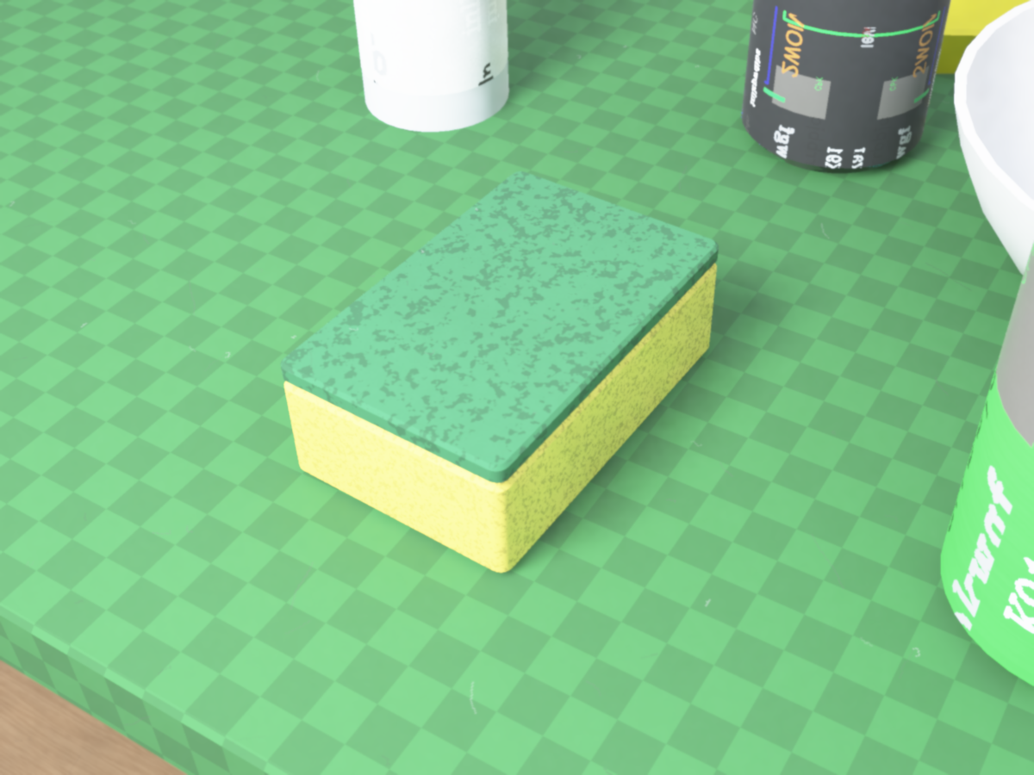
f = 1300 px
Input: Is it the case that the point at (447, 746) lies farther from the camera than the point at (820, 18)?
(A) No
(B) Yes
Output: A
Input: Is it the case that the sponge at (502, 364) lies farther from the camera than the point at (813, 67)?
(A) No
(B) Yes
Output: A
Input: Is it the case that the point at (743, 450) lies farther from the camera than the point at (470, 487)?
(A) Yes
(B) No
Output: A
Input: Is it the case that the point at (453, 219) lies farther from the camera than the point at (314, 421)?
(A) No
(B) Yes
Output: B
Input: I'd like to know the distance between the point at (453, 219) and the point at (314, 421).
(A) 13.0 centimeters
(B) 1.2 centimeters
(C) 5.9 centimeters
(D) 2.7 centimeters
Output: A
